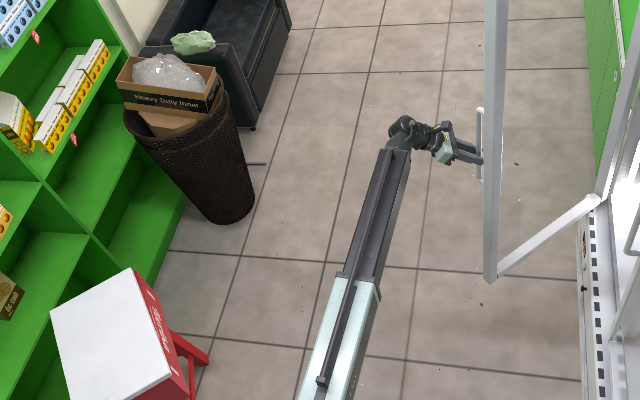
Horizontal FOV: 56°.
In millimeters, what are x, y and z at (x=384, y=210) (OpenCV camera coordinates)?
(156, 25, 1453)

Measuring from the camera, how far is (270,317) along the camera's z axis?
2.81m

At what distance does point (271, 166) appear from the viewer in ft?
11.10

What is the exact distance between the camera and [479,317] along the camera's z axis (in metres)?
2.59

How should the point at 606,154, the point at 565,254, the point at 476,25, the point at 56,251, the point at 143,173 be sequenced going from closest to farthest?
the point at 606,154
the point at 56,251
the point at 565,254
the point at 143,173
the point at 476,25

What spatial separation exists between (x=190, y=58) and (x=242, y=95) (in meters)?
0.34

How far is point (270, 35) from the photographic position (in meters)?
3.65

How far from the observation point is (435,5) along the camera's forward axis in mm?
3946

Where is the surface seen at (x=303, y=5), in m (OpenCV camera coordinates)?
(-0.117, -1.377, 4.256)

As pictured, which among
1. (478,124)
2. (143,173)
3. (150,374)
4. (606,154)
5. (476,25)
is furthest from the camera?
(476,25)

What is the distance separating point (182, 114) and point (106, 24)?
0.51 metres

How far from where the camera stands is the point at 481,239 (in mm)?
2822

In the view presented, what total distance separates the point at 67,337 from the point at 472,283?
1.68 metres

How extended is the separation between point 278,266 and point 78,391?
1.18 m

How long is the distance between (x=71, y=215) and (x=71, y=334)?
522 mm

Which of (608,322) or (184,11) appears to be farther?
(184,11)

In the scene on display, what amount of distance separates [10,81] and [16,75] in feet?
0.14

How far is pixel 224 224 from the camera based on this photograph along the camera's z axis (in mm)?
3189

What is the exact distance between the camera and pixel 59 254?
8.230 feet

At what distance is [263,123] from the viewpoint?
3.61 m

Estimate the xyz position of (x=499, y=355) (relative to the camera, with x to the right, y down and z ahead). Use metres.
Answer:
(0.740, 0.641, 2.478)

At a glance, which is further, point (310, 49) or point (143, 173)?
point (310, 49)

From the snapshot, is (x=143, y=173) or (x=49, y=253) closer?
(x=49, y=253)
